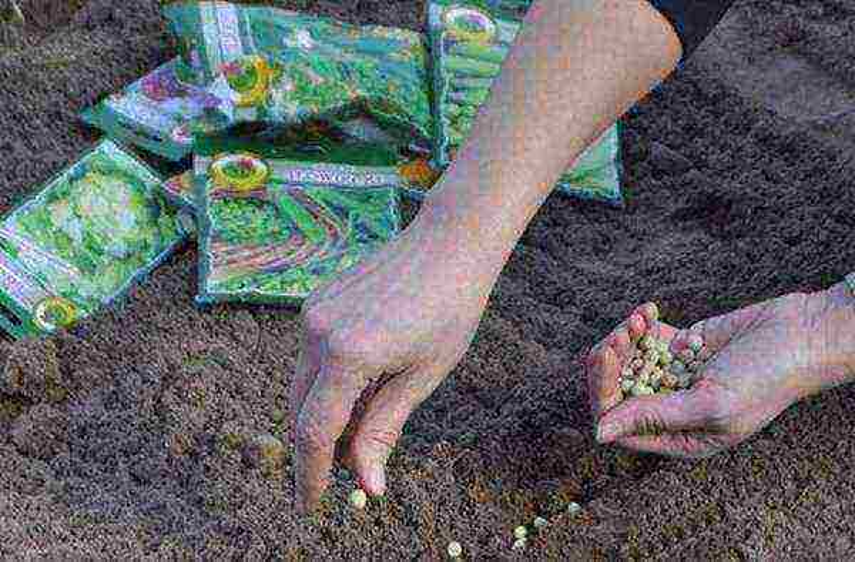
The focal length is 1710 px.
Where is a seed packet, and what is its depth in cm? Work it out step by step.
Location: (285, 221)
Edges: (200, 230), (396, 207)
Span in pixels = sqrt((396 - 200)**2 + (230 - 207)**2) = 197 px
Real span ~ 10.5 cm
Depth = focal length * real span / span in pixels = 1710 * 10.5 / 197 = 91.1 cm
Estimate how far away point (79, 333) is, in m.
0.867
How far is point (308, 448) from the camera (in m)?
0.671
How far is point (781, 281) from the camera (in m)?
0.902
